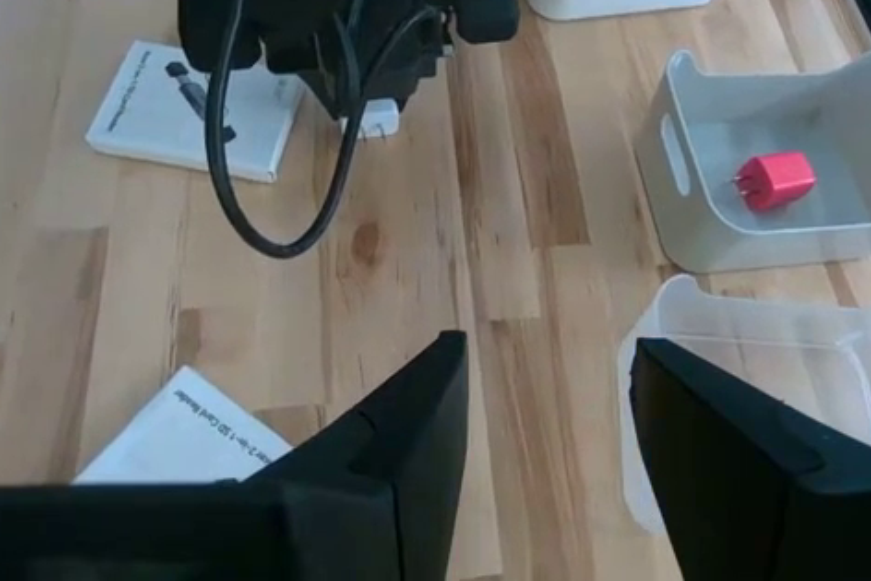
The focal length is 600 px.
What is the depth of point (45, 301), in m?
0.341
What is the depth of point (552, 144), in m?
0.448
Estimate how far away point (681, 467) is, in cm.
8.2
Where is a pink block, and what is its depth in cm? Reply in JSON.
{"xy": [775, 181], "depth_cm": 42.6}
